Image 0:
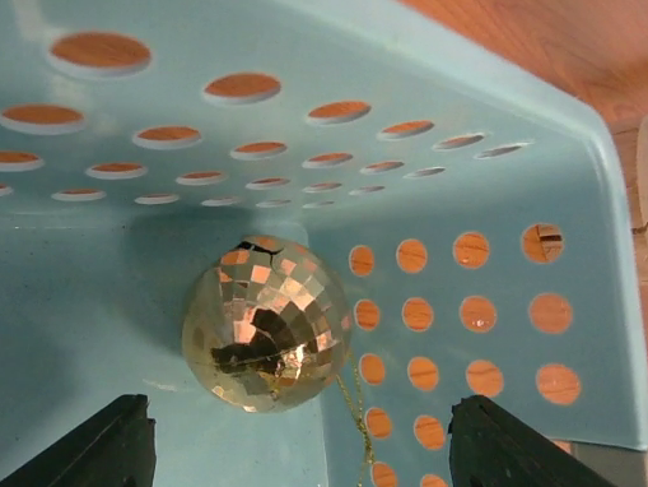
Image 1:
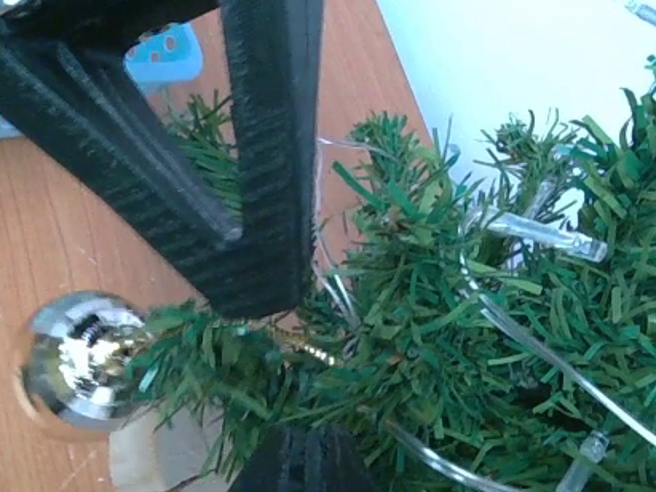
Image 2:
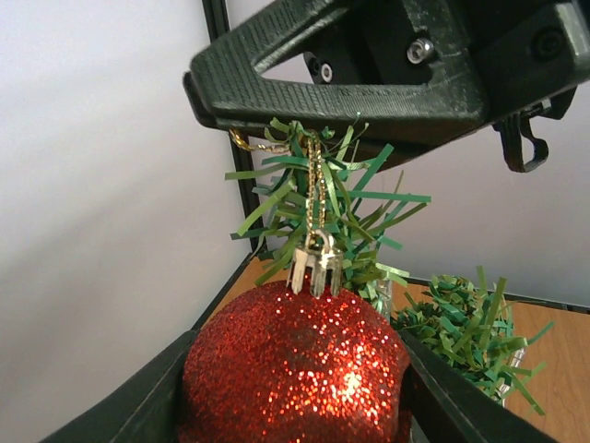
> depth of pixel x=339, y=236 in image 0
14.5 centimetres
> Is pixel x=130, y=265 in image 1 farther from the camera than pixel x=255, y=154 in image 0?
yes
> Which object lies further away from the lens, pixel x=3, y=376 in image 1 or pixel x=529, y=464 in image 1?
pixel x=3, y=376 in image 1
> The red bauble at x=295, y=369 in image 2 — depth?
6.8 centimetres
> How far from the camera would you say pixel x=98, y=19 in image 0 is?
3.8 centimetres
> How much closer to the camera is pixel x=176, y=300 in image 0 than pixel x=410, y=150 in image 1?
16.6 centimetres
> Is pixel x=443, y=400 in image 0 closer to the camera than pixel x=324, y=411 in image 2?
no
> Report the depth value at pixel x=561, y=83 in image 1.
54.7 centimetres
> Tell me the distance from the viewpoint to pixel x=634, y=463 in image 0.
9.9 centimetres
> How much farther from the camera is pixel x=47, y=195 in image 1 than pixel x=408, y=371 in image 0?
19.6 centimetres
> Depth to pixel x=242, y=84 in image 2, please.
9.1 centimetres
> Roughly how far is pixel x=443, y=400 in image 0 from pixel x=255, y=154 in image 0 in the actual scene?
8.1 centimetres
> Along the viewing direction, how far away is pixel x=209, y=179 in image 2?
70.7 centimetres
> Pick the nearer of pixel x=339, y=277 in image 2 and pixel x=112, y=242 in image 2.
pixel x=339, y=277 in image 2
